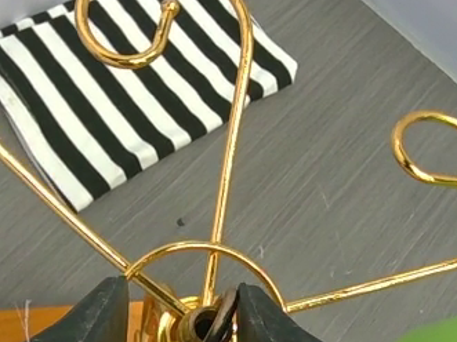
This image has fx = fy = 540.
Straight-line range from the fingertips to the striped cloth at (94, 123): 39.7 centimeters.
